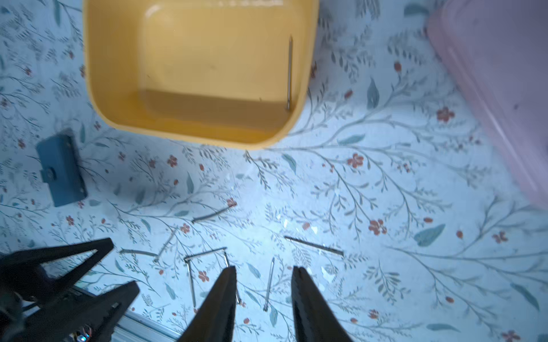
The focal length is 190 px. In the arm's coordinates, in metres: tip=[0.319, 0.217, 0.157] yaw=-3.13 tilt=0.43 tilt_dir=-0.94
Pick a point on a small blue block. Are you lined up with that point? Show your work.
Small blue block: pixel (60, 168)
Going straight down, the gripper lands at: (298, 196)
Gap right in the image: about -0.385 m
Gap up in the image: about 0.022 m
Image right, in the arm's axes = (cos(yaw), sin(yaw)) = (cos(-3.13), sin(-3.13)) = (-1.000, -0.012)
Image up, in the arm's axes = (-sin(yaw), cos(yaw)) = (0.012, -1.000)
Move = gap right * image right + gap up * image up = -0.385 * (-1.000, -0.012) + 0.022 * (0.012, -1.000) = (0.385, -0.017) m
Target = tip + move = (0.319, 0.217) + (0.385, -0.017) = (0.704, 0.200) m
Length of the move = sqrt(0.385^2 + (-0.017)^2) = 0.385 m
Lined up (within 0.02 m)? 0.385 >= 0.02, so no
